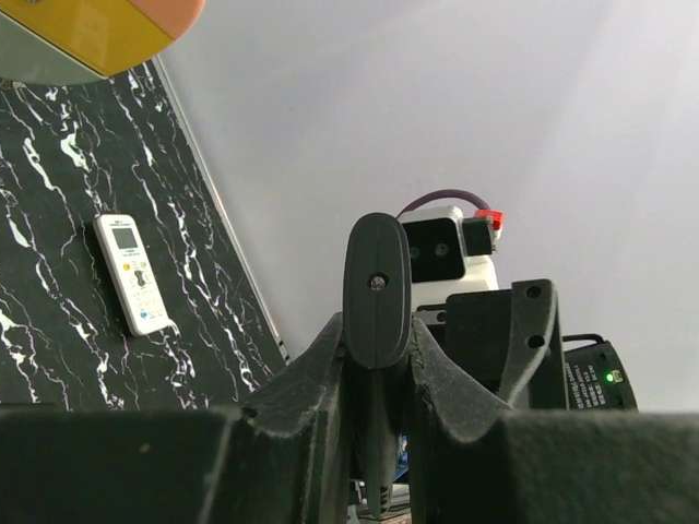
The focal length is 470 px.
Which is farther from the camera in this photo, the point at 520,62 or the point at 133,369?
the point at 520,62

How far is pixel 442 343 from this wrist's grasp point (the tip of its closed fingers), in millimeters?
124

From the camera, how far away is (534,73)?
2.206 ft

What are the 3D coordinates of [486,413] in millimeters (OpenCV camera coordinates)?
(22, 24, 73)

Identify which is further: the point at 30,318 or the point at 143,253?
the point at 143,253

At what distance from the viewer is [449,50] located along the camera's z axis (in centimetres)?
69.3

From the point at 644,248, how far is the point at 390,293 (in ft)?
2.471

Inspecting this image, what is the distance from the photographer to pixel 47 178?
48.4 cm

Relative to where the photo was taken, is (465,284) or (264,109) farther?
(264,109)

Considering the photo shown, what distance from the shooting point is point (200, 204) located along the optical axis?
0.726 meters

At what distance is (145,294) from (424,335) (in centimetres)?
46.9

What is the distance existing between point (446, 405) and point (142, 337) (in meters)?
0.517

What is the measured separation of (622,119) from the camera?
0.659 meters

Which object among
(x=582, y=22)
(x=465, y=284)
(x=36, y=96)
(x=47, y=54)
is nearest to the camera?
(x=465, y=284)

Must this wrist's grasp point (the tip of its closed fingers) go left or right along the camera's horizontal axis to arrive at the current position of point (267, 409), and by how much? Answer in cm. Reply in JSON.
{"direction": "left", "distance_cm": 2.3}

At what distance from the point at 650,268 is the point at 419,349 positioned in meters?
0.751

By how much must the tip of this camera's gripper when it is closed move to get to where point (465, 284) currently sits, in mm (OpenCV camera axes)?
(62, -5, 136)

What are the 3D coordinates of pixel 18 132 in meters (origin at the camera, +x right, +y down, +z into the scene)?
(-0.314, -0.123, 0.470)

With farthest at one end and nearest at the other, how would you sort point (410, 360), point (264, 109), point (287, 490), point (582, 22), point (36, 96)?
1. point (264, 109)
2. point (582, 22)
3. point (36, 96)
4. point (410, 360)
5. point (287, 490)

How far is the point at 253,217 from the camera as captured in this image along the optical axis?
0.836m

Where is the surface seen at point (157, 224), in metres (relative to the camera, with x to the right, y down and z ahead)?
(-0.242, -0.048, 0.618)

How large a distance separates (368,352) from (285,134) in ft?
2.408

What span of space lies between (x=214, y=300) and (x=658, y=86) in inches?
27.56

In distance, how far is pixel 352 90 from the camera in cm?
74.1

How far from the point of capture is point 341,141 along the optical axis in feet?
2.513

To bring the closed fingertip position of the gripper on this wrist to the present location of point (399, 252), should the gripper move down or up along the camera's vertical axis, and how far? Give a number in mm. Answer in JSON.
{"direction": "up", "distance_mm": 21}

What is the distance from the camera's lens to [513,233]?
73.9 cm
